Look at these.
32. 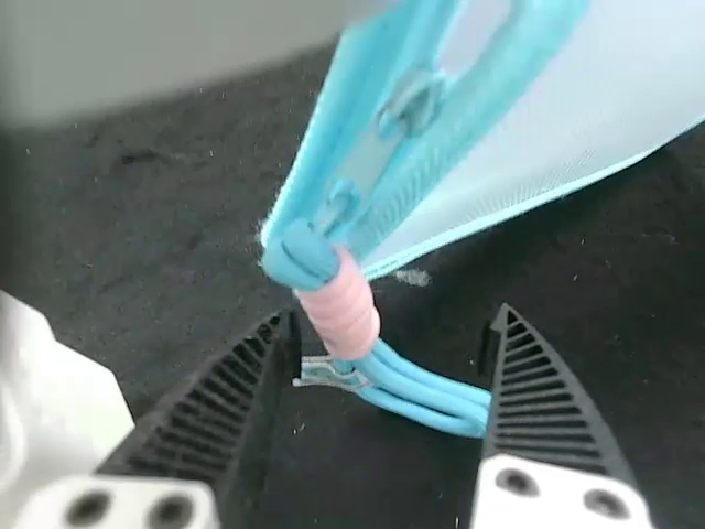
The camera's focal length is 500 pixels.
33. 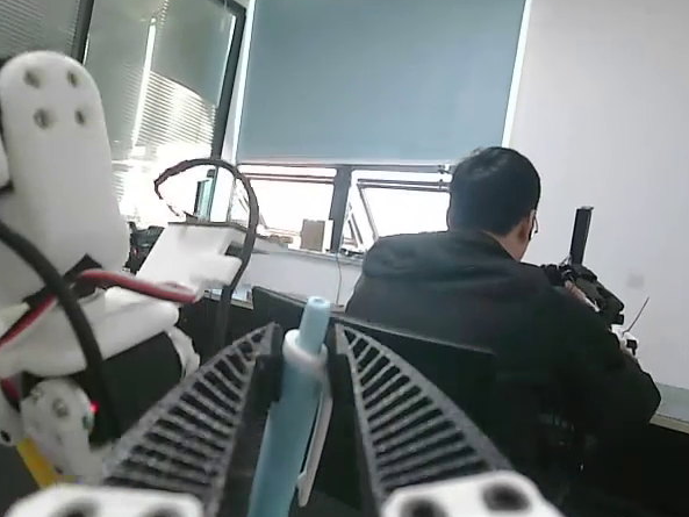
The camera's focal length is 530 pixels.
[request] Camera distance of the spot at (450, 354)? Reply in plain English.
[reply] The camera sees the spot at (450, 354) at a depth of 72.7 centimeters.
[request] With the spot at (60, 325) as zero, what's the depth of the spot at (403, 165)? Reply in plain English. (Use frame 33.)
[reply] The offset in depth of the spot at (403, 165) relative to the spot at (60, 325) is 261.3 centimeters.
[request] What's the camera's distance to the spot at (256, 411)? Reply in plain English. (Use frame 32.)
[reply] Along the camera's viewing axis, the spot at (256, 411) is 9.7 centimeters out.
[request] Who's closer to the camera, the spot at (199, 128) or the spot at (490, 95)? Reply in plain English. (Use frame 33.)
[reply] Between the spot at (199, 128) and the spot at (490, 95), the one more in the foreground is the spot at (490, 95).
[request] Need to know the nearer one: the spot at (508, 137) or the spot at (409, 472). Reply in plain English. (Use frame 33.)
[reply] Comparing the spot at (508, 137) and the spot at (409, 472), the smaller distance from the camera belongs to the spot at (409, 472).
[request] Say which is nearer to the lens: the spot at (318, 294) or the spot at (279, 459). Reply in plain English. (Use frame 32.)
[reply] Between the spot at (318, 294) and the spot at (279, 459), the lens is nearest to the spot at (318, 294).
